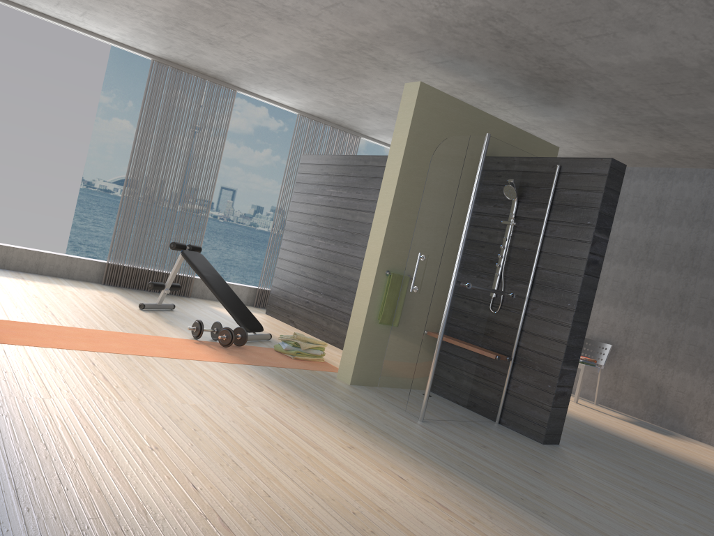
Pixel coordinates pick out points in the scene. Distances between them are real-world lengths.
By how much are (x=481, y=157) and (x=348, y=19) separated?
149 cm

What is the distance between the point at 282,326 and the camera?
24.1 ft

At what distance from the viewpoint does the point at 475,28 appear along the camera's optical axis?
432 centimetres

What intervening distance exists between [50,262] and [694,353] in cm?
706

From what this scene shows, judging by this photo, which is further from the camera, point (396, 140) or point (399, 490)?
point (396, 140)

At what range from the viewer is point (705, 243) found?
644 cm

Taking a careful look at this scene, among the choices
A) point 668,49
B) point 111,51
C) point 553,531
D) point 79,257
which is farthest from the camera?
point 111,51

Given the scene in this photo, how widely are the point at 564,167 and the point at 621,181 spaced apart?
0.43 metres

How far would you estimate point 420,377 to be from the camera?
4.43m

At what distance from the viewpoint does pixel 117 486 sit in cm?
232

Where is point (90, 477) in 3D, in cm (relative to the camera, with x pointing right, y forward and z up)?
(-101, 235, -80)

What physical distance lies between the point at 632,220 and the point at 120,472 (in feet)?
20.9

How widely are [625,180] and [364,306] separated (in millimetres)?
4060

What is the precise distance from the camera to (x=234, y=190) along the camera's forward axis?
120 ft

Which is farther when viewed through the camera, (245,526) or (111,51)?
(111,51)

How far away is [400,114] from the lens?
5.10 meters

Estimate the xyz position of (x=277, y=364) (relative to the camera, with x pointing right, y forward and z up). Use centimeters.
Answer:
(-66, 515, -80)

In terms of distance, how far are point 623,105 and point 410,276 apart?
2361 millimetres

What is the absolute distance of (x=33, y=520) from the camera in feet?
6.44

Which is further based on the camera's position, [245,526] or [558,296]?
[558,296]

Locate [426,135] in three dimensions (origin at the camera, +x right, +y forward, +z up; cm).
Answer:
(57, 508, 109)

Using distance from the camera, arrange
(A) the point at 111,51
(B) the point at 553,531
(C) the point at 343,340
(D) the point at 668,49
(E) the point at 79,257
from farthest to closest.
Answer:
1. (A) the point at 111,51
2. (E) the point at 79,257
3. (C) the point at 343,340
4. (D) the point at 668,49
5. (B) the point at 553,531

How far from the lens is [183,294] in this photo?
7927mm
